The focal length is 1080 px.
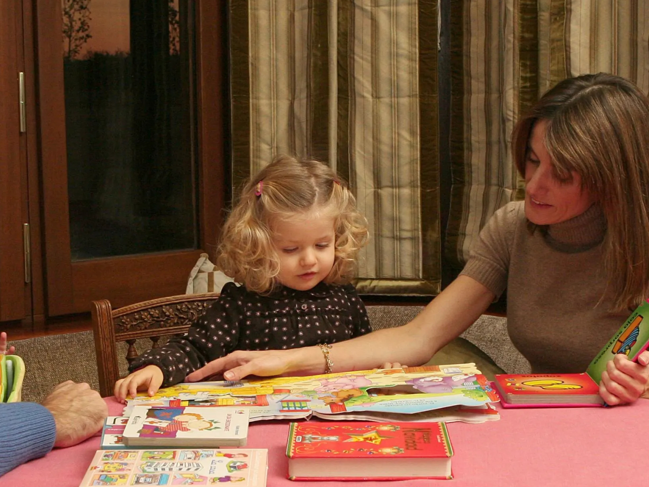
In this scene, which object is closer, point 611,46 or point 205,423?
point 205,423

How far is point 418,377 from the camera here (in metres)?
1.82

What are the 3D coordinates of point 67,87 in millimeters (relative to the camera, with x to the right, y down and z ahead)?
(-724, -437, 3028)

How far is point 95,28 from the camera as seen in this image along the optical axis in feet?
10.0

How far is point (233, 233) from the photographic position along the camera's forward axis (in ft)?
7.88

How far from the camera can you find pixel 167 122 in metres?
3.25

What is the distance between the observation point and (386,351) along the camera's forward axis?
2295 mm

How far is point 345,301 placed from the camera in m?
2.53

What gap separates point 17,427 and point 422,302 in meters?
1.90

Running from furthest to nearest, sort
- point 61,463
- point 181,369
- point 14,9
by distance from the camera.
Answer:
1. point 14,9
2. point 181,369
3. point 61,463

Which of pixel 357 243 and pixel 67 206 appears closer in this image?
pixel 357 243

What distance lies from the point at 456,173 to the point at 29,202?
4.02 feet

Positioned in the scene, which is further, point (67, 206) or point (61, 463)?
point (67, 206)

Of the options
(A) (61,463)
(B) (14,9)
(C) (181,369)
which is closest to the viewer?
(A) (61,463)

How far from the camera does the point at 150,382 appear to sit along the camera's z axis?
74.9 inches

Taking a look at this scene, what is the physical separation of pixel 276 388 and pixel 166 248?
1.53 meters

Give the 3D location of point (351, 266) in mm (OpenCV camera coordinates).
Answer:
(62, 55, 2552)

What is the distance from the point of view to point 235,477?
1242 millimetres

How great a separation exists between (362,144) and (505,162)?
408mm

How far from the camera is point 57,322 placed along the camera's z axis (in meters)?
3.00

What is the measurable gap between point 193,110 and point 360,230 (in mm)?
985

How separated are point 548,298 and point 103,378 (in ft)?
3.15

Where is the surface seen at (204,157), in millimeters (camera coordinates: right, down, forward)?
(-365, -262, 3290)
